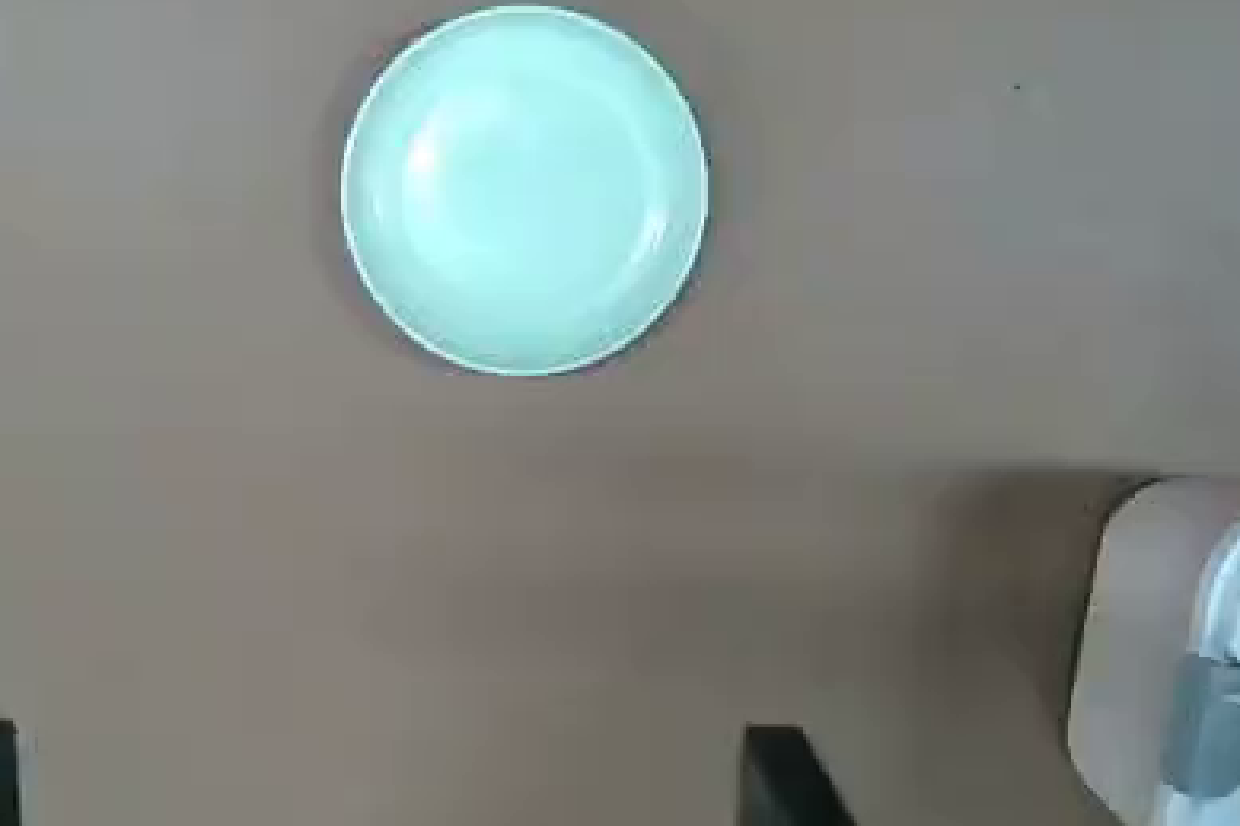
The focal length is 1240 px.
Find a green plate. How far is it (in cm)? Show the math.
Position in the image: (527, 164)
Opposite edges: (524, 7), (524, 374)
Size in the image = 374 - 7 = 367 px
Actual size: about 19.9 cm
Distance from the camera = focal length * actual size / size in the image = 1240 * 19.9 / 367 = 67.2 cm
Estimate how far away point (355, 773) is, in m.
0.724
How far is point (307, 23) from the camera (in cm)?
68.3
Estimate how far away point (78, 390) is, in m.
0.697
